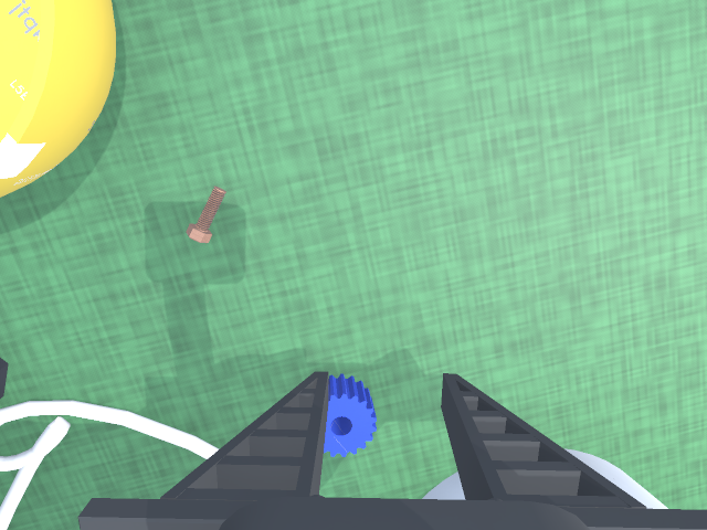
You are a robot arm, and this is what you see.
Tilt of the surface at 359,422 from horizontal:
0°
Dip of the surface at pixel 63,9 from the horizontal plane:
90°
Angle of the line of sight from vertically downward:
16°
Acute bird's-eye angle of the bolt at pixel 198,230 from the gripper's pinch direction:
62°
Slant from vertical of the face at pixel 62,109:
2°
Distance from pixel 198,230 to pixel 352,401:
0.09 metres
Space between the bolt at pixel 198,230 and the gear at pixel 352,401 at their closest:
0.07 metres
